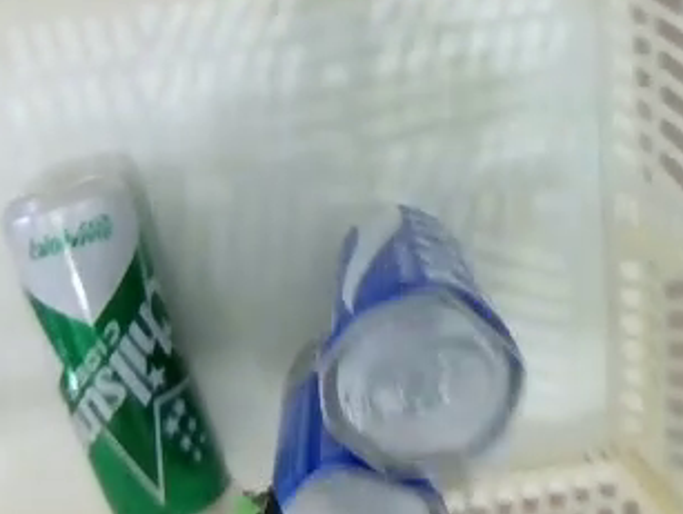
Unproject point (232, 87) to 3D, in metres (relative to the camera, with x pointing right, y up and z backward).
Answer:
(-0.044, 0.066, -0.311)

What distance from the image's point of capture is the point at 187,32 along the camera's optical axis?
1.004 ft

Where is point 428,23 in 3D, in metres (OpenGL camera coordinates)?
(0.032, 0.092, -0.305)

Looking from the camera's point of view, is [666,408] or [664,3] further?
[666,408]

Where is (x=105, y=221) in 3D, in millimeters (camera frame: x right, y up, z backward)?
(-86, 12, -283)

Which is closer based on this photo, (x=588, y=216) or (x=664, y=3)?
(x=664, y=3)

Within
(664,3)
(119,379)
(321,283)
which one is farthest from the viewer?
(321,283)

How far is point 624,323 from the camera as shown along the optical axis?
1.063ft

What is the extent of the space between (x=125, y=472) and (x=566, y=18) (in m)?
0.247

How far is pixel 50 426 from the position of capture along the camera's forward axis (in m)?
0.346

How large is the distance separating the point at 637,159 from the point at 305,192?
0.131 meters

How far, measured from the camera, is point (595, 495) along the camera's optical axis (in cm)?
31.7

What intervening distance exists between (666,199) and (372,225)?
0.372 feet

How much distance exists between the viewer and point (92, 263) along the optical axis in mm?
280

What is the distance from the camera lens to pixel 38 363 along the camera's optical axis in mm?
339

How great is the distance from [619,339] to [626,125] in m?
0.094

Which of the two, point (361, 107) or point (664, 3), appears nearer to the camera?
point (664, 3)

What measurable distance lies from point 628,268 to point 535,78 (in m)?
0.087

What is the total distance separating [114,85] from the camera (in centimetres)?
31.1

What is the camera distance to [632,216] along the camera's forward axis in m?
0.302

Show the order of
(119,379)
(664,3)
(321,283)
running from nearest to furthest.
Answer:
1. (664,3)
2. (119,379)
3. (321,283)

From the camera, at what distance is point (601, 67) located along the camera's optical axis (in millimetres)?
305

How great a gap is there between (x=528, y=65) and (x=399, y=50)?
0.171 feet
